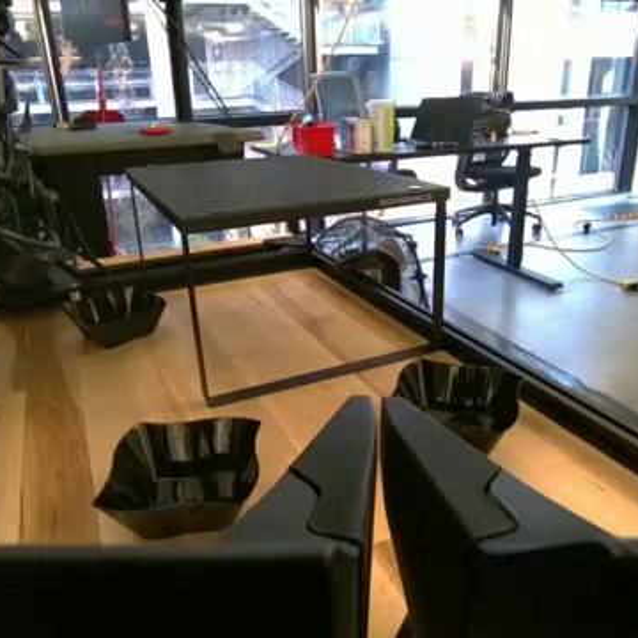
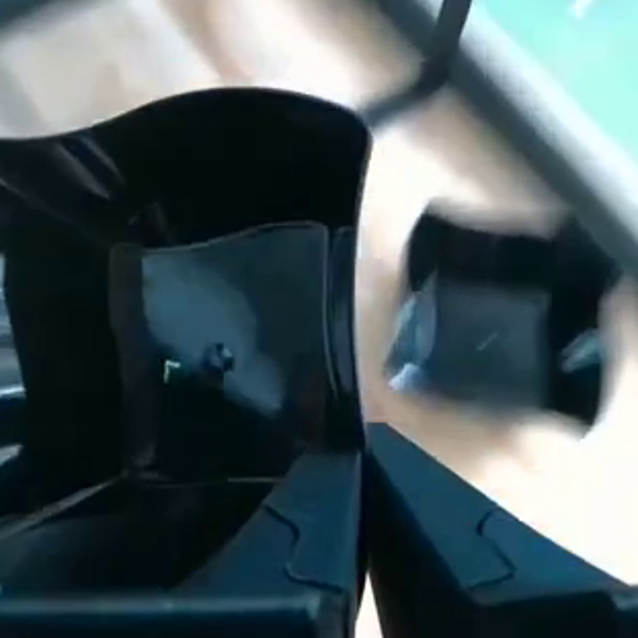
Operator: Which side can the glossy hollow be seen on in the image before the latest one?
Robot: left
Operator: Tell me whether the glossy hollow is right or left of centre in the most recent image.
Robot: right
